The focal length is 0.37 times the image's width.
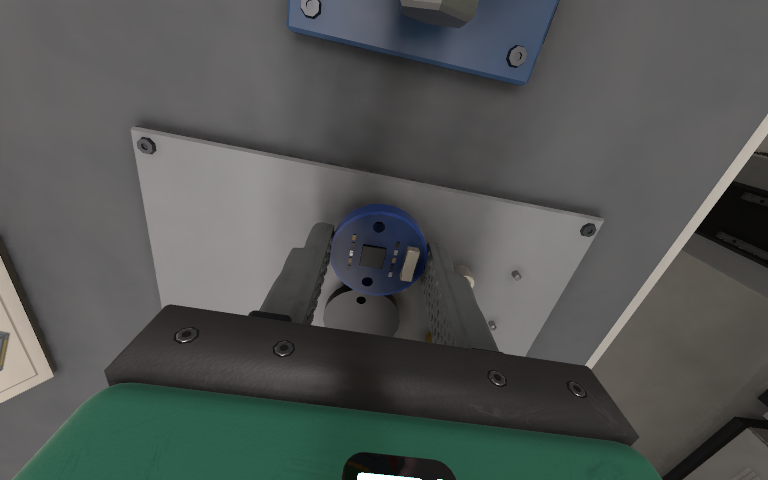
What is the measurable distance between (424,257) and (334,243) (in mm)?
46

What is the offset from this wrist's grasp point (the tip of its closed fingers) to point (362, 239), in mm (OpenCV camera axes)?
(-8, -5, -13)

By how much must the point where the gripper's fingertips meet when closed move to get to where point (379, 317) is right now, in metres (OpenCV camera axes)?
(0.000, 0.045, 0.033)

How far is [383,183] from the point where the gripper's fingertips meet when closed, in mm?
36

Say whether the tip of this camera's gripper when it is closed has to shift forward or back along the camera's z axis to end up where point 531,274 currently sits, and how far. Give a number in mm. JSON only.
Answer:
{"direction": "forward", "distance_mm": 28}

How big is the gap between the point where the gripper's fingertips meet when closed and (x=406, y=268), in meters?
0.020

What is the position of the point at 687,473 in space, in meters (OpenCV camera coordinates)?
(1.851, 1.424, 1.861)

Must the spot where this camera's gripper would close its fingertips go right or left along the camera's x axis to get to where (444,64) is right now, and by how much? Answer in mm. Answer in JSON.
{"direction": "right", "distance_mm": 30}

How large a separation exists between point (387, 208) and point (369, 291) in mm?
48

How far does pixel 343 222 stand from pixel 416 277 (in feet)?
0.159

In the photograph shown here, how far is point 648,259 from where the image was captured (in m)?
0.198

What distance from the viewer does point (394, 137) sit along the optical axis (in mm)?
161

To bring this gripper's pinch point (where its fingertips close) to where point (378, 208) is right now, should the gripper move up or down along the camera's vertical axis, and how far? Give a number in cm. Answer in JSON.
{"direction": "up", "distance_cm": 2.0}

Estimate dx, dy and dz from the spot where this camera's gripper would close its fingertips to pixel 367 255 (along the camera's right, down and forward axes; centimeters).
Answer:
(-0.5, 0.3, -1.1)

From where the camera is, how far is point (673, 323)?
4.495 feet

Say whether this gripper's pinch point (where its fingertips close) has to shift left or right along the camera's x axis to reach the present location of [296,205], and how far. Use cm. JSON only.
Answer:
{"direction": "left", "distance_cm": 4.6}

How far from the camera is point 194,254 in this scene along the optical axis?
0.184 meters

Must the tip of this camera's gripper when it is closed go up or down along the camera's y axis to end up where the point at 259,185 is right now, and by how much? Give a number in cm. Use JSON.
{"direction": "up", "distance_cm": 3.4}

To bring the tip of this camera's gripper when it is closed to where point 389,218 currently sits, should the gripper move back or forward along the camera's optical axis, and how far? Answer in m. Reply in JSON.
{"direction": "back", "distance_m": 0.019}

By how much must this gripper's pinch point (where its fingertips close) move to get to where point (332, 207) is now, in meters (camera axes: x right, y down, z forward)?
(-0.026, -0.023, 0.006)
